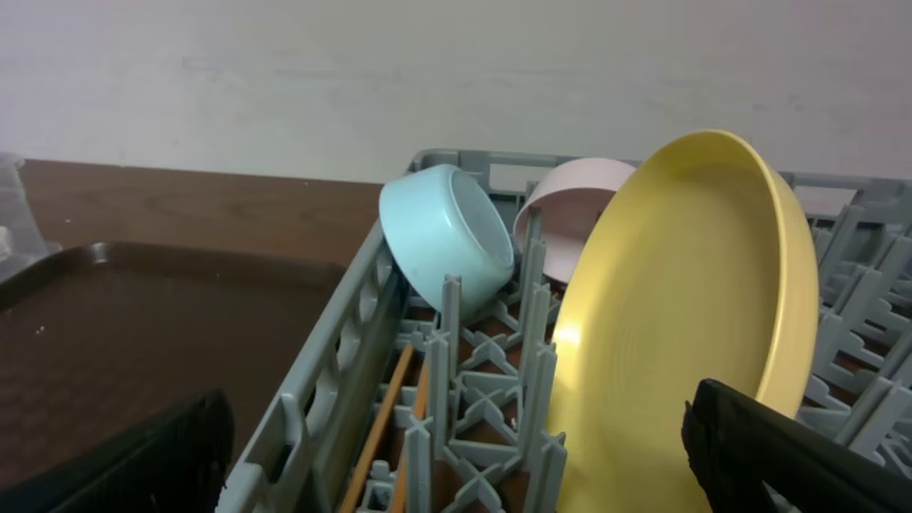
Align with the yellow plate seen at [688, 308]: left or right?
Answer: Right
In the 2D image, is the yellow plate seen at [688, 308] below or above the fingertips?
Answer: Above
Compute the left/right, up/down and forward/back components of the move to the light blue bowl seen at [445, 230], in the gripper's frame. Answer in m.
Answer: 0.006 meters left, 0.039 meters down, 0.208 meters forward
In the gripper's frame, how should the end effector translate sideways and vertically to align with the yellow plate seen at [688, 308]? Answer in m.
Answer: 0.105 meters right, 0.036 meters down
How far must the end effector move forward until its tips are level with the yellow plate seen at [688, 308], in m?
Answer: 0.106 meters
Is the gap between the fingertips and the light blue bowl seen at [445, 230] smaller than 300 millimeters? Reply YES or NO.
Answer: YES
